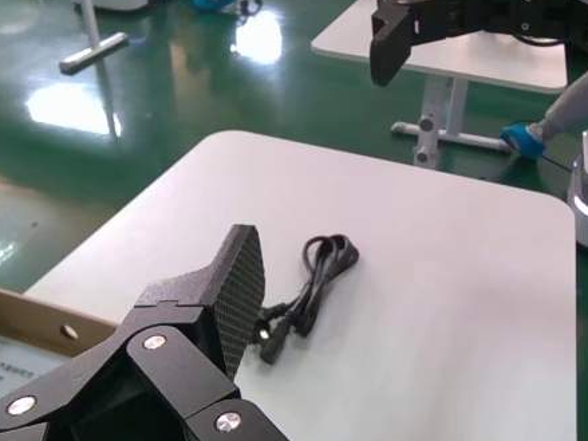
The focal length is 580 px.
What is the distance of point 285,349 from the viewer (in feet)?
2.01

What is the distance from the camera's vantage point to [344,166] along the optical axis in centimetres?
89.9

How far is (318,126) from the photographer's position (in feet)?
8.52

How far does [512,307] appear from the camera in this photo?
0.65 m

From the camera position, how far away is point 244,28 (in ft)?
11.93

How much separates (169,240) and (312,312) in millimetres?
222

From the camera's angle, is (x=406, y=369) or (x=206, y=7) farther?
(x=206, y=7)

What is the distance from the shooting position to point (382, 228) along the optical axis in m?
0.78

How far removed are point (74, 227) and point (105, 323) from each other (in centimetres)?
155.2

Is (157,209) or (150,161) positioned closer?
(157,209)

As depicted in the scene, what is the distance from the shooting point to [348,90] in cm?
291.5

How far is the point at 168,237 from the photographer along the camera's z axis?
0.76m

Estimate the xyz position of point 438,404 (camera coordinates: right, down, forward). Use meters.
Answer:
(0.139, 0.176, 0.548)

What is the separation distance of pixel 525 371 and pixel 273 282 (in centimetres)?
29.7

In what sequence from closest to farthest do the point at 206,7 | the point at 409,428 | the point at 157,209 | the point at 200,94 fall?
the point at 409,428 < the point at 157,209 < the point at 200,94 < the point at 206,7

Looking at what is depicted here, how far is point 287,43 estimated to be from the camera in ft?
11.32

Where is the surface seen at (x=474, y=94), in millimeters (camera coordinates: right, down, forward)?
(936, -656, 2904)

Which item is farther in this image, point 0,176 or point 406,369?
point 0,176

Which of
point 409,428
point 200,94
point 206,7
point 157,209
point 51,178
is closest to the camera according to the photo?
point 409,428

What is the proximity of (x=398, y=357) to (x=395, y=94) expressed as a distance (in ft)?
8.02

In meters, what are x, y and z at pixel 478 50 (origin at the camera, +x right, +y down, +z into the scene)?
(0.456, -0.423, 1.378)

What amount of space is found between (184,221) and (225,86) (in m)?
2.26

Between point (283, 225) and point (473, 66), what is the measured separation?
754 millimetres
